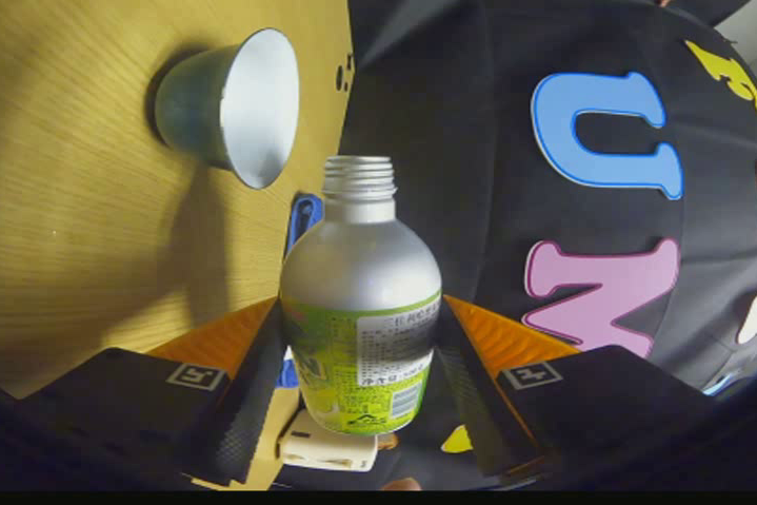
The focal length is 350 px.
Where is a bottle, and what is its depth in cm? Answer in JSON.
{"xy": [361, 283], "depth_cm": 10.8}
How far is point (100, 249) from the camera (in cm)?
9.8
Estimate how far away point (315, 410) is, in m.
0.127
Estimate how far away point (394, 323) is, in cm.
10.8
